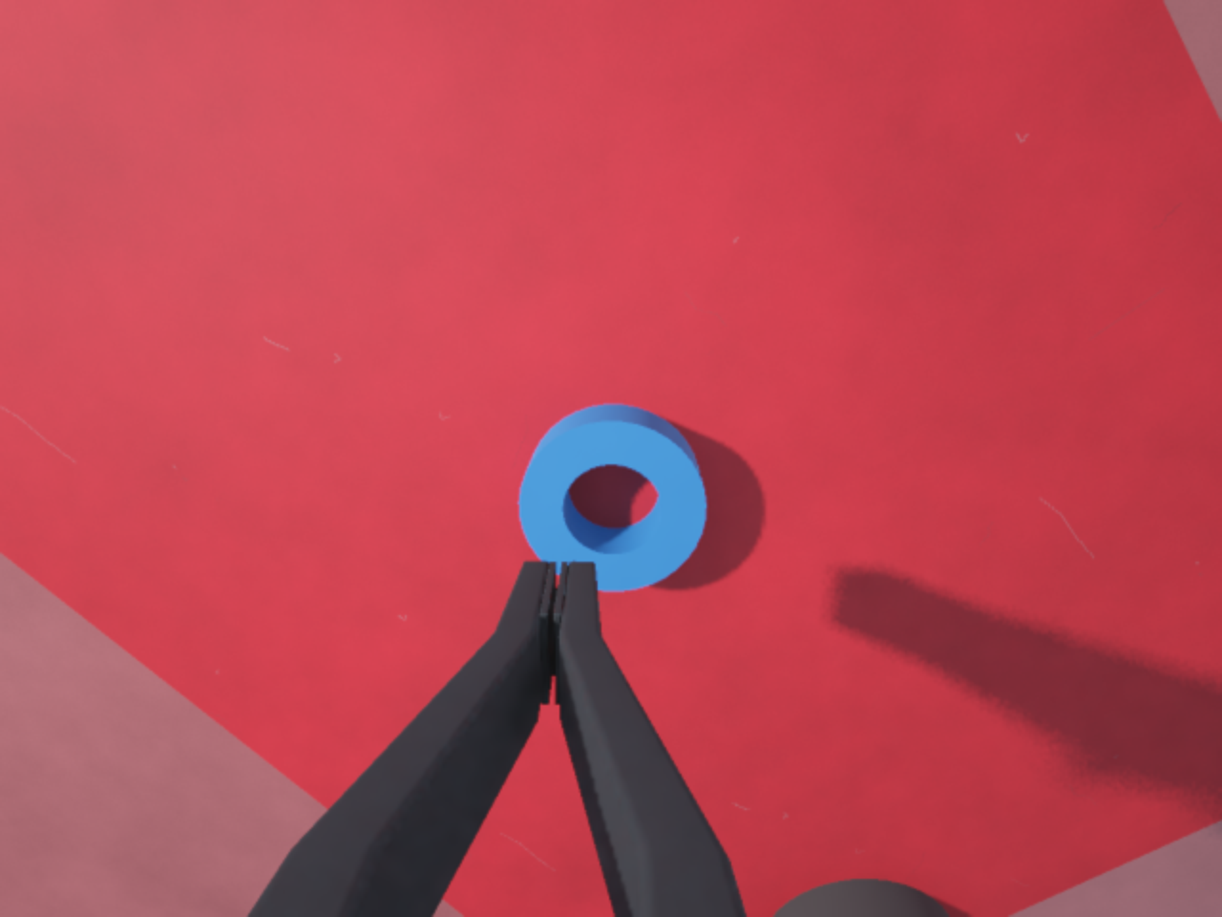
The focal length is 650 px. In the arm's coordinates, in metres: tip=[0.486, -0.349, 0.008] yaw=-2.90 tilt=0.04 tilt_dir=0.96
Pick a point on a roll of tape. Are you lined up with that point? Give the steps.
Roll of tape: at (611, 547)
Spot straight below the gripper: (584, 475)
Error right in the picture ≈ 0.010 m
Error up in the picture ≈ -0.020 m
Picture right, in the arm's axes = (cos(yaw), sin(yaw)) = (cos(-2.90), sin(-2.90)) = (-0.971, -0.239)
Picture up, in the arm's axes = (-sin(yaw), cos(yaw)) = (0.239, -0.971)
Move = error right × picture right + error up × picture up = 0.010 × (-0.971, -0.239) + (-0.020) × (0.239, -0.971) = (-0.014, 0.017) m
New position = tip + move = (0.486, -0.349) + (-0.014, 0.017) = (0.472, -0.332) m
Length of the move = √((-0.014)² + 0.017²) = 0.022 m
Lined up (within 0.02 m)? 0.022 ≥ 0.02, so no
